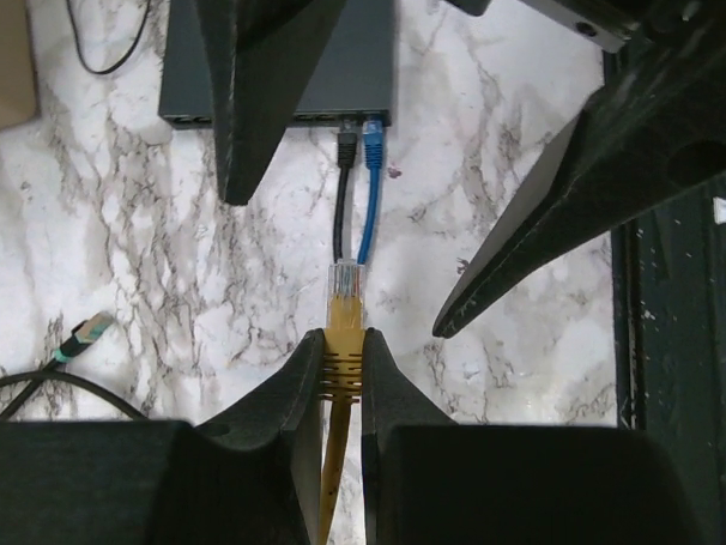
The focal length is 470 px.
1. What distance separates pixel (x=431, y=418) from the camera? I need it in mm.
80 millimetres from the camera.
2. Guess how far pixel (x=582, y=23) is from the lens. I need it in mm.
118 millimetres or so.
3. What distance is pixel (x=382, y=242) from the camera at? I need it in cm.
31.5 centimetres, roughly.
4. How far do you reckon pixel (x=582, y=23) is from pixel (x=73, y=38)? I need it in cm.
It's about 39.3 centimetres.
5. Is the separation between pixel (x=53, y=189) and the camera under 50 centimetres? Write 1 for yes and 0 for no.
1
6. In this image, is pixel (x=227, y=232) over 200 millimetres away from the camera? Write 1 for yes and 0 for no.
1
